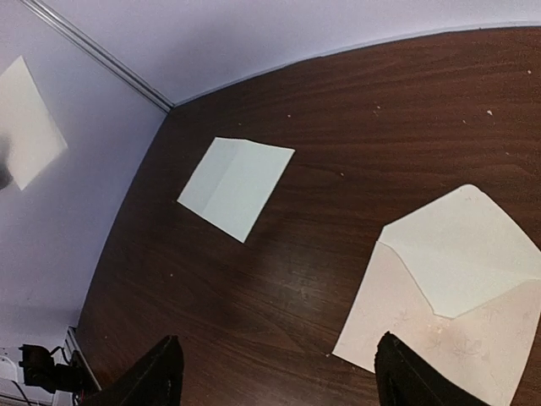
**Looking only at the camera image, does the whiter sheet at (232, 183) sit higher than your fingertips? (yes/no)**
yes

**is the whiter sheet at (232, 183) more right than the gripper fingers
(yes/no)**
no

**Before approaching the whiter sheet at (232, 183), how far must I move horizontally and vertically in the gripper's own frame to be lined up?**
6.7cm to the left, 6.0cm down

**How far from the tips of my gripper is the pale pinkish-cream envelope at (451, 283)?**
17.7cm

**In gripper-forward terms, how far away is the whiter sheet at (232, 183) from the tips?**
33.9cm

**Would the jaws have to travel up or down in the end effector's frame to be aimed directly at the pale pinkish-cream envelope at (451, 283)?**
down

